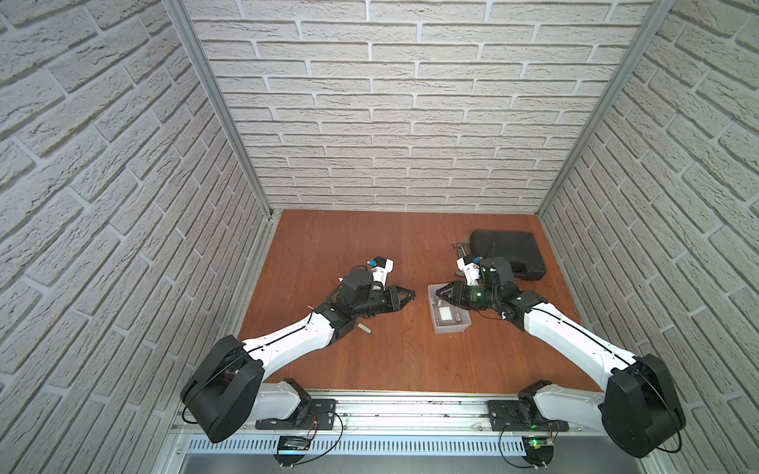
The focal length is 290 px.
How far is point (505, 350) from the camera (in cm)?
86.6
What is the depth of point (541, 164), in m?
1.083
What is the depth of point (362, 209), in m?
1.257
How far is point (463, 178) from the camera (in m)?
1.139
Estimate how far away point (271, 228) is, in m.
1.196
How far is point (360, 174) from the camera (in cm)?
112.7
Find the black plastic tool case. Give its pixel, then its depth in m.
(486, 245), 1.067 m
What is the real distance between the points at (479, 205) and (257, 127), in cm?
91.2
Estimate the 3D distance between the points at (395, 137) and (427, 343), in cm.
69.5
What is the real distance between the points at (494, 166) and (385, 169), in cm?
41.8
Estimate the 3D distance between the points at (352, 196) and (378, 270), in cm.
53.9
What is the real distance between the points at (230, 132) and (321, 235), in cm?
47.0
